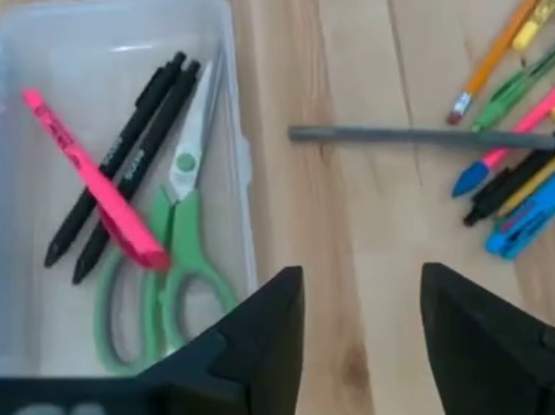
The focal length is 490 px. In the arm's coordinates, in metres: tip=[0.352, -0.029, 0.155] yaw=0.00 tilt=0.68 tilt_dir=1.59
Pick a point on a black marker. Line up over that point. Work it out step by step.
Black marker: pixel (158, 87)
Where the gripper would land: (348, 338)
Error right in the image ~ -0.109 m
Error up in the image ~ 0.141 m
Image right, in the arm's axes = (cos(yaw), sin(yaw)) = (cos(0.00), sin(0.00)) = (1.000, 0.000)
Image up, in the arm's axes = (-sin(yaw), cos(yaw)) = (0.000, 1.000)
Move = error right * image right + error up * image up = -0.109 * (1.000, 0.000) + 0.141 * (0.000, 1.000) = (-0.109, 0.141) m
Goal = tip + move = (0.352, -0.029) + (-0.109, 0.141) = (0.243, 0.112) m
Length of the move = sqrt((-0.109)**2 + 0.141**2) = 0.178 m
Lined up to begin with (within 0.02 m)? 0.178 >= 0.02, so no
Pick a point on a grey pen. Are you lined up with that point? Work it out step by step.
Grey pen: pixel (317, 134)
Where the gripper would land: (348, 338)
Error right in the image ~ -0.016 m
Error up in the image ~ 0.115 m
Image right, in the arm's axes = (cos(yaw), sin(yaw)) = (cos(0.00), sin(0.00)) = (1.000, 0.000)
Image up, in the arm's axes = (-sin(yaw), cos(yaw)) = (0.000, 1.000)
Move = error right * image right + error up * image up = -0.016 * (1.000, 0.000) + 0.115 * (0.000, 1.000) = (-0.016, 0.115) m
Goal = tip + move = (0.352, -0.029) + (-0.016, 0.115) = (0.336, 0.086) m
Length of the move = sqrt((-0.016)**2 + 0.115**2) = 0.116 m
Lined up (within 0.02 m)? 0.116 >= 0.02, so no
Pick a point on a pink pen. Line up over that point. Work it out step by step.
Pink pen: pixel (128, 229)
Where the gripper would land: (348, 338)
Error right in the image ~ -0.113 m
Error up in the image ~ 0.052 m
Image right, in the arm's axes = (cos(yaw), sin(yaw)) = (cos(0.00), sin(0.00)) = (1.000, 0.000)
Image up, in the arm's axes = (-sin(yaw), cos(yaw)) = (0.000, 1.000)
Move = error right * image right + error up * image up = -0.113 * (1.000, 0.000) + 0.052 * (0.000, 1.000) = (-0.113, 0.052) m
Goal = tip + move = (0.352, -0.029) + (-0.113, 0.052) = (0.239, 0.023) m
Length of the move = sqrt((-0.113)**2 + 0.052**2) = 0.124 m
Lined up to begin with (within 0.02 m)? 0.124 >= 0.02, so no
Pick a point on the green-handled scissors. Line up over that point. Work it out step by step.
Green-handled scissors: pixel (174, 216)
Where the gripper would land: (348, 338)
Error right in the image ~ -0.094 m
Error up in the image ~ 0.064 m
Image right, in the arm's axes = (cos(yaw), sin(yaw)) = (cos(0.00), sin(0.00)) = (1.000, 0.000)
Image up, in the arm's axes = (-sin(yaw), cos(yaw)) = (0.000, 1.000)
Move = error right * image right + error up * image up = -0.094 * (1.000, 0.000) + 0.064 * (0.000, 1.000) = (-0.094, 0.064) m
Goal = tip + move = (0.352, -0.029) + (-0.094, 0.064) = (0.258, 0.035) m
Length of the move = sqrt((-0.094)**2 + 0.064**2) = 0.114 m
Lined up to begin with (within 0.02 m)? 0.114 >= 0.02, so no
